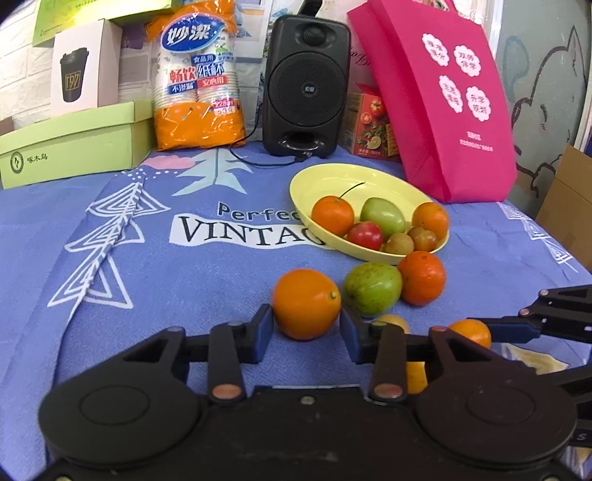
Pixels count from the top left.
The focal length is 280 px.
(1) Determine whether the large orange seen at x=305, y=299 is wider than 20 mm.
Solution: Yes
(2) Camera-to-green box seen at x=114, y=137 range, in millimetres?
Solution: Maybe 278 mm.
(3) What's the 3D distance the black speaker seen at x=307, y=72 to the yellow bowl seen at x=315, y=182, in millimetres?
Solution: 175 mm or so.
(4) Distance between the pink bag seen at x=432, y=64 and the green box seen at x=114, y=137 please
Measure in millimetres.
Solution: I get 503 mm.
